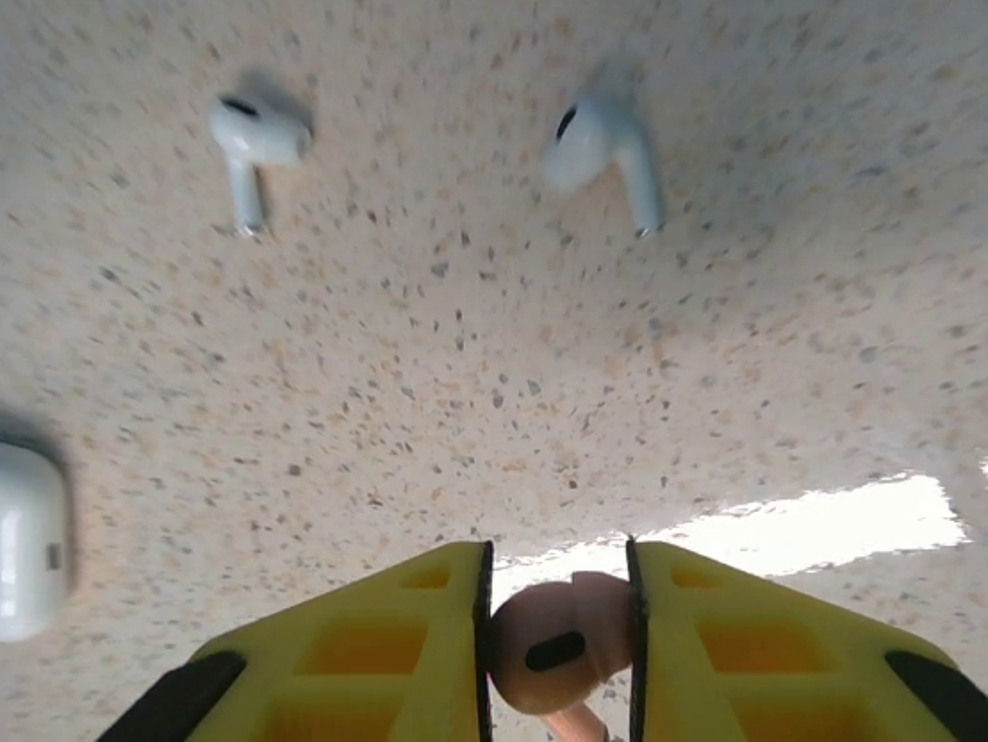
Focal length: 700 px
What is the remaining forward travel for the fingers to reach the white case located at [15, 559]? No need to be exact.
8 cm
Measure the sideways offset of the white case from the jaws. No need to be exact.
left: 15 cm
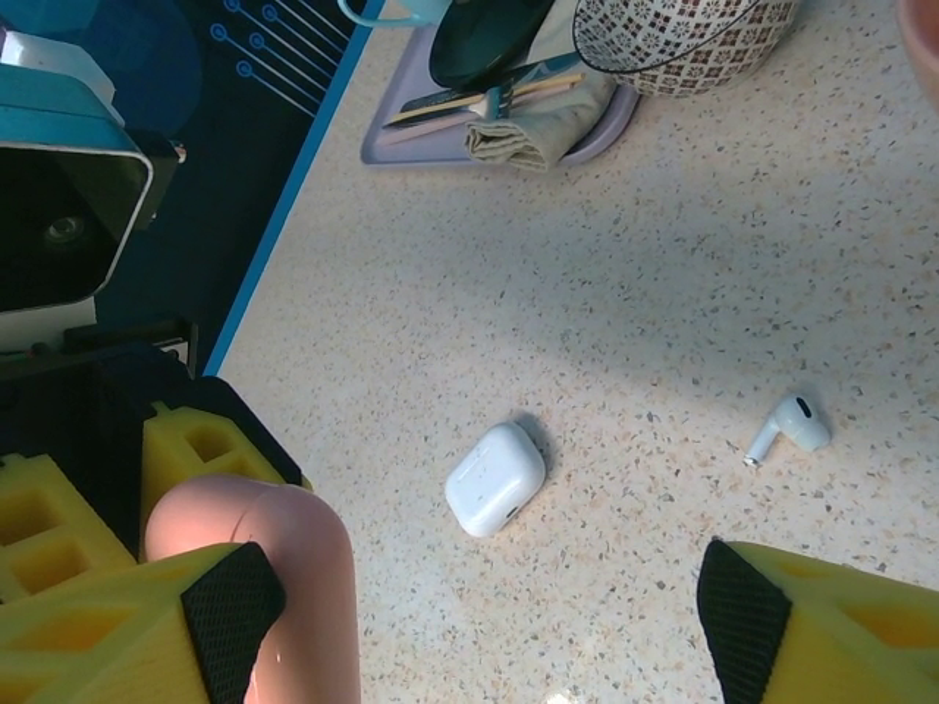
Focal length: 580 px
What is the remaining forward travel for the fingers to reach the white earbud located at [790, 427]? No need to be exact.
12 cm
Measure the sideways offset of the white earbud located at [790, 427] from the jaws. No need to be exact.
right: 12 cm
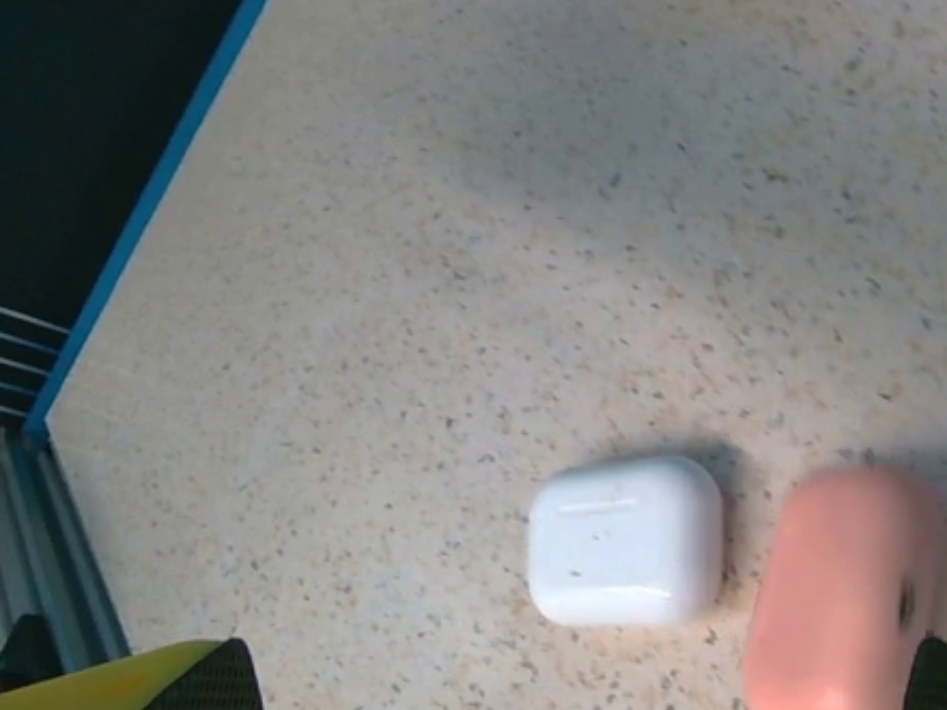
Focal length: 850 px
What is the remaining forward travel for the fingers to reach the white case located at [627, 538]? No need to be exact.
11 cm
